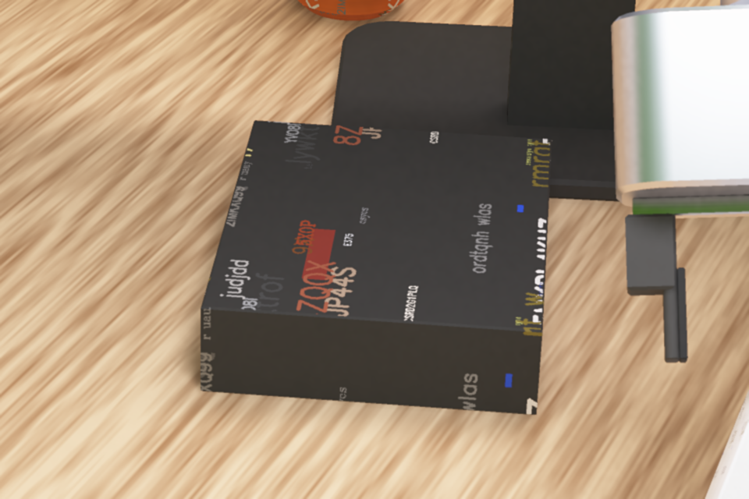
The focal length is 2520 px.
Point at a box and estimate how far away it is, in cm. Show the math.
Position in the image: (381, 269)
Opposite edges: (216, 255), (544, 277)
Apparent size = sqrt((544 - 216)**2 + (277 - 255)**2) = 329 px
Real size ~ 13.1 cm
Depth = focal length * real size / apparent size = 2520 * 13.1 / 329 = 100.3 cm
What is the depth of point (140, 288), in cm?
105.8
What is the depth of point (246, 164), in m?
1.076
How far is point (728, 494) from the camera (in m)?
0.693
